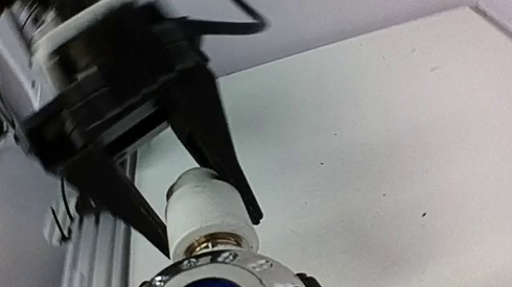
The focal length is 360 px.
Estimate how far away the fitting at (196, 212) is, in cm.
15.6
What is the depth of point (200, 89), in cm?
16.5
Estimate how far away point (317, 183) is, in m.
0.44
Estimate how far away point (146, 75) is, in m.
0.16
